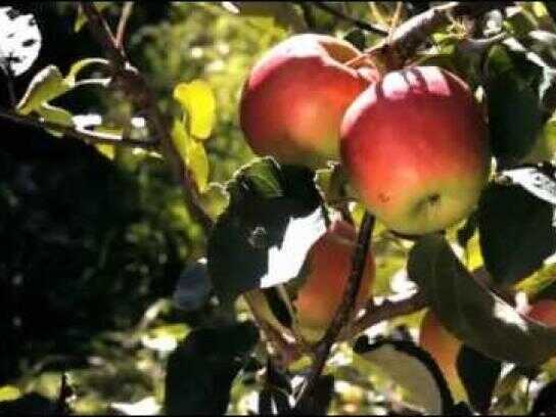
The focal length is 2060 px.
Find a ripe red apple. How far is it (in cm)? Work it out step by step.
Location: (416, 148)
Endpoints: (406, 68), (426, 232)
Span in pixels = sqrt((426 - 406)^2 + (232 - 68)^2) = 165 px
Physical span: about 7.8 cm
Distance = focal length * physical span / span in pixels = 2060 * 7.8 / 165 = 97.4 cm
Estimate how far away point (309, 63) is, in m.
1.045
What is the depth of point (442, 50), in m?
1.019
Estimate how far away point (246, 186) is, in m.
0.983
